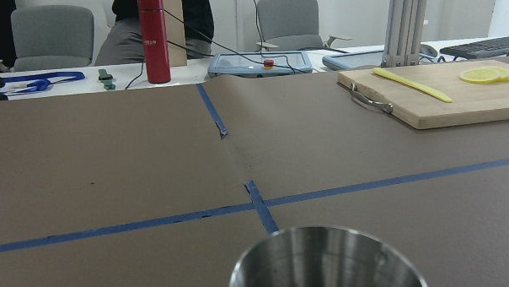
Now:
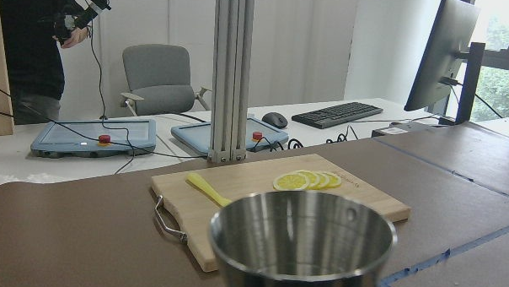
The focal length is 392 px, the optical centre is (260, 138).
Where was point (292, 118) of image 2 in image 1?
[441, 51]
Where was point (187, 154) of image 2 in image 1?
hidden
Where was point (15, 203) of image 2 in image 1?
[232, 88]
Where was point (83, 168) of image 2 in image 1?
hidden
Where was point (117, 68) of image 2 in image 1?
[250, 21]
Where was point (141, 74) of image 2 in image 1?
[274, 25]
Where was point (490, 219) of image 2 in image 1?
out of view
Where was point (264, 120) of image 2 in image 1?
hidden
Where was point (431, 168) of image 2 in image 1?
out of view
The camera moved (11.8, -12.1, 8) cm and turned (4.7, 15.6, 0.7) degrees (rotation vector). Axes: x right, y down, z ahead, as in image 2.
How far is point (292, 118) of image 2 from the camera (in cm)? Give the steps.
In image 1: (441, 51)
Lens distortion: small
Without the rotation = (441, 51) rotated by (-4.7, -15.6, -0.7) degrees = (321, 89)
Parallax in x = 321 - 292 = 29 px
Pixels from centre = 321 - 260 = 61 px
Depth = (focal length * move right - pixels from centre * move ahead) / parallax = (392 * 11.8 - 61 * 8) / 29 = (4625.6 - 488) / 29 = 4137.6 / 29 = 142.7 cm
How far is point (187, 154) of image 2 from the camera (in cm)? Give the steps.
In image 1: hidden, so can't triangulate
Estimated depth: about 104.8 cm
